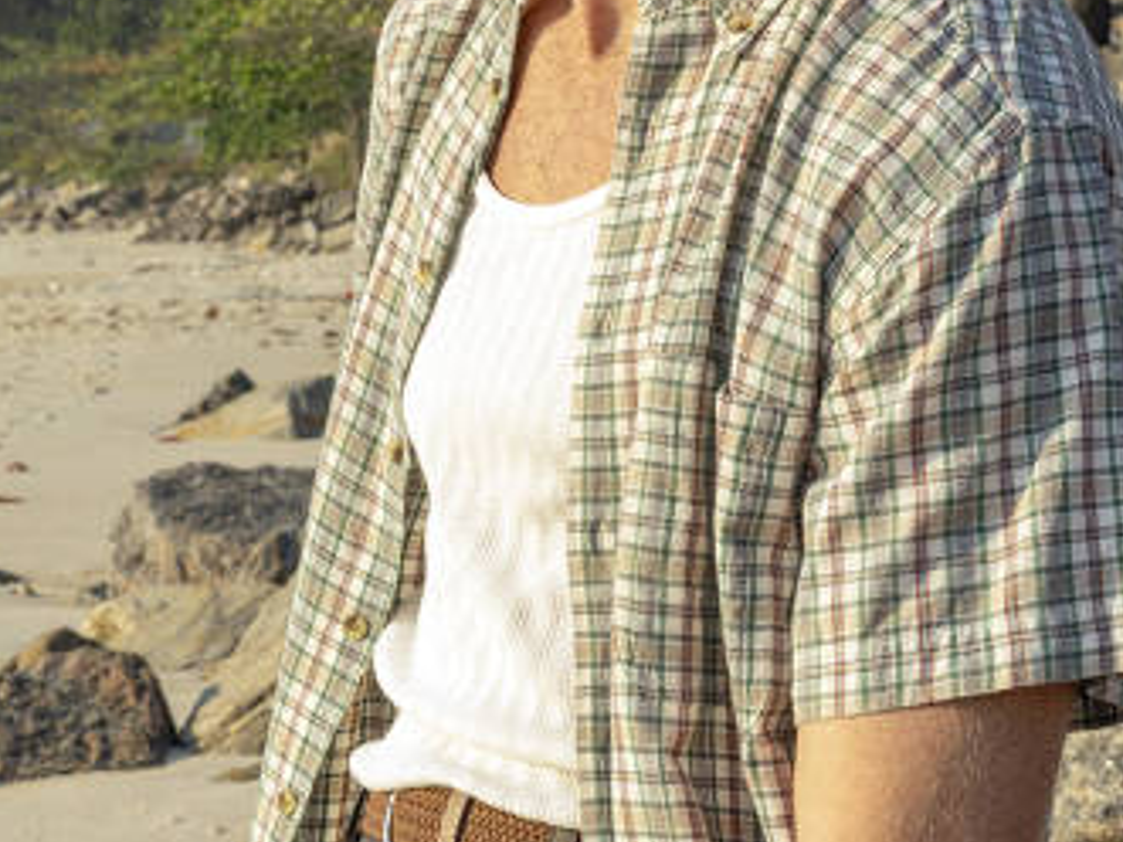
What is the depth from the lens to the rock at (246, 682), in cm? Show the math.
Edge pixels: (280, 589), (245, 755)
Physical span across the view: about 40.8 cm
Apparent span = sqrt((280 - 245)^2 + (755 - 589)^2) = 170 px
Focal length: about 2760 px
Depth = focal length * physical span / apparent span = 2760 * 40.8 / 170 = 662.4 cm
